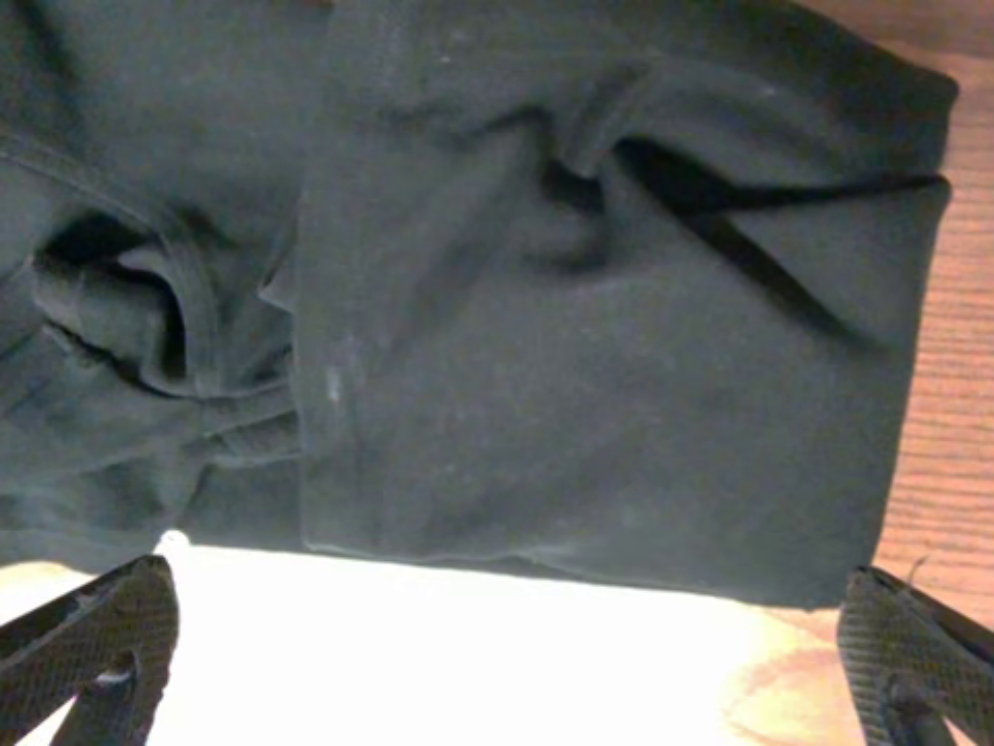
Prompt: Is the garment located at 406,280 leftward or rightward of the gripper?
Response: Relative to my fingers, the garment located at 406,280 is on my left.

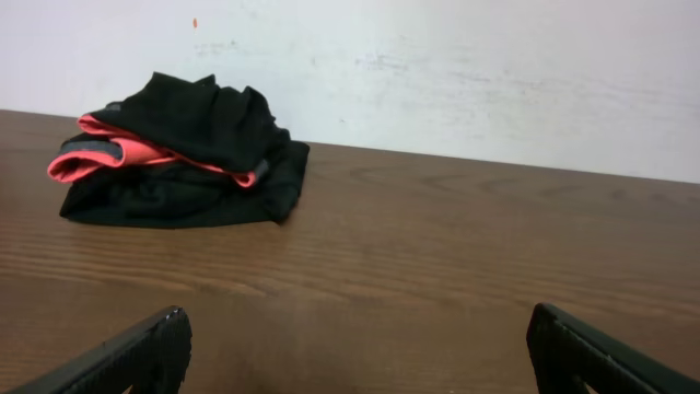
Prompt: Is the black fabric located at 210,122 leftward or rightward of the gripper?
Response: Relative to my fingers, the black fabric located at 210,122 is on my left.

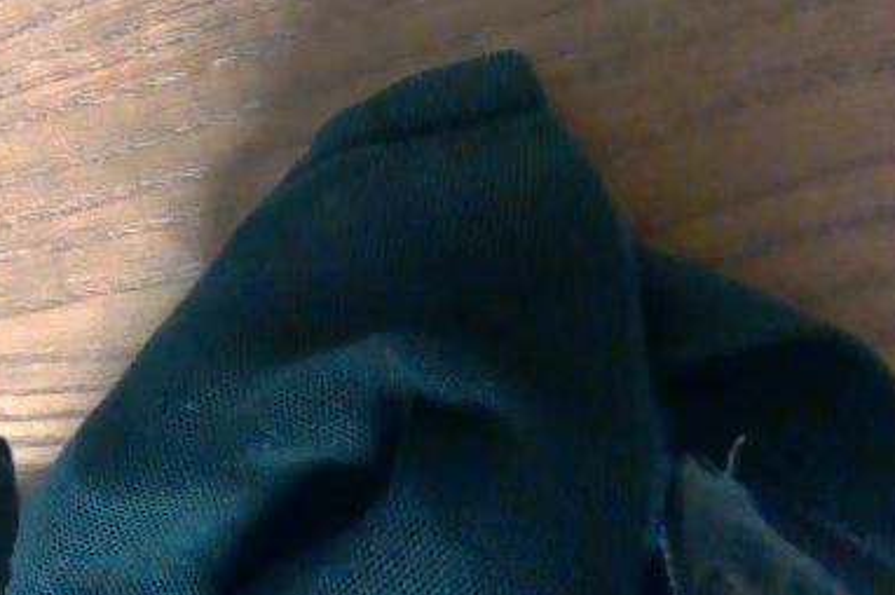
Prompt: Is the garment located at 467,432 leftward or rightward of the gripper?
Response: Relative to my fingers, the garment located at 467,432 is on my right.

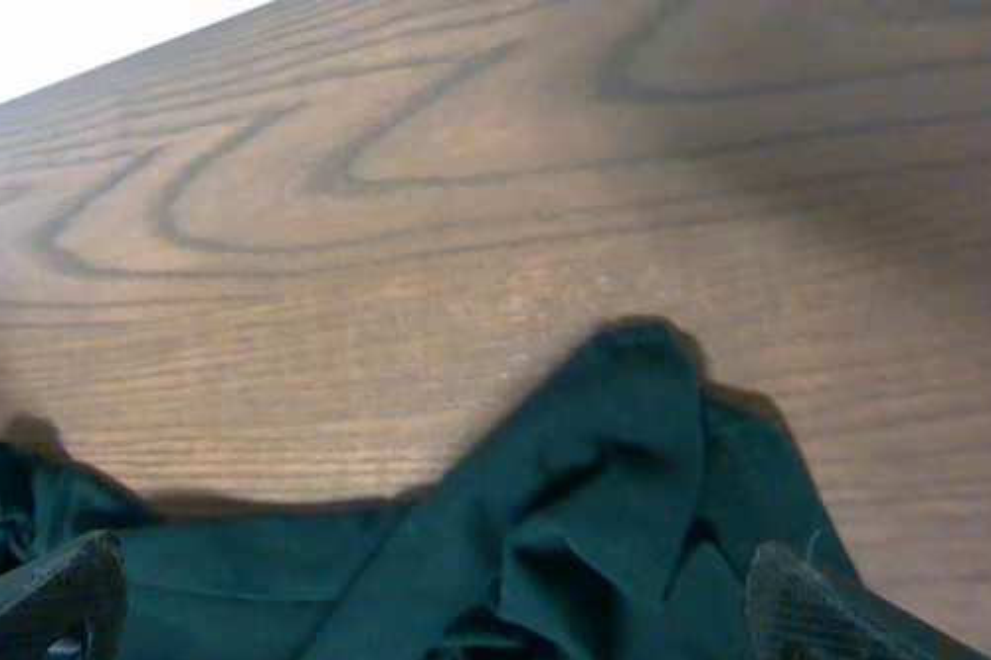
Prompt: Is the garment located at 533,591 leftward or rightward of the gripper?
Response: Relative to my fingers, the garment located at 533,591 is on my right.

